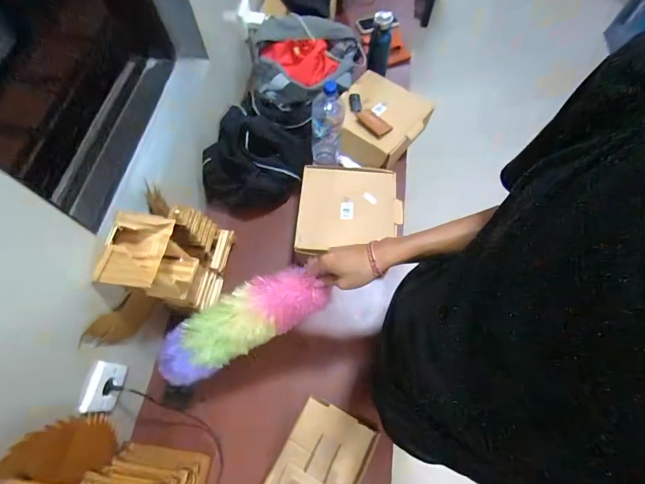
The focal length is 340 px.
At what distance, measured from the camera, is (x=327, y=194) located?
0.999 metres

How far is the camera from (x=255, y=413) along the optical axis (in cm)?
96.2

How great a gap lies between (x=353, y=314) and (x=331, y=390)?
0.195m

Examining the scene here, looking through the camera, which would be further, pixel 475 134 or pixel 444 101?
pixel 475 134

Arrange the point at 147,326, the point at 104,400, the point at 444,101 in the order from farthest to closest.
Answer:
the point at 444,101
the point at 147,326
the point at 104,400

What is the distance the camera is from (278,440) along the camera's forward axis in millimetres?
944

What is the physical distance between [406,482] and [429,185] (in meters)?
1.760

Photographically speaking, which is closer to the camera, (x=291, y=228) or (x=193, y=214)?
(x=193, y=214)

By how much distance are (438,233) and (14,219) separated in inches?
29.03

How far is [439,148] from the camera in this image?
1.934m

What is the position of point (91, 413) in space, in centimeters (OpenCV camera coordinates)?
(-42.7, 31.7, 62.0)

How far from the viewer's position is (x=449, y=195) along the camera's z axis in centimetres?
214.4

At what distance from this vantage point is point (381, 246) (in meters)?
0.538

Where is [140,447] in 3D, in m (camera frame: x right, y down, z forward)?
(-0.393, 0.444, 0.726)

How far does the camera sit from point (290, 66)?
1066 mm

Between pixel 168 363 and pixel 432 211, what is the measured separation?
188.0 cm

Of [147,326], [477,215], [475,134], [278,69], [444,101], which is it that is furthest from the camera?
[475,134]

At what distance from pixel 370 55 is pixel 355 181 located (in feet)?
1.765

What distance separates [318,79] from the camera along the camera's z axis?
108.3cm

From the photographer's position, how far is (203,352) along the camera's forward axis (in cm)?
63.9

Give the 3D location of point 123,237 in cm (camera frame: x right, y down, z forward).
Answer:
(-35.8, -0.8, 60.2)

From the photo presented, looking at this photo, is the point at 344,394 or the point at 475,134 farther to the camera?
the point at 475,134

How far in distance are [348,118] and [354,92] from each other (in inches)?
5.22
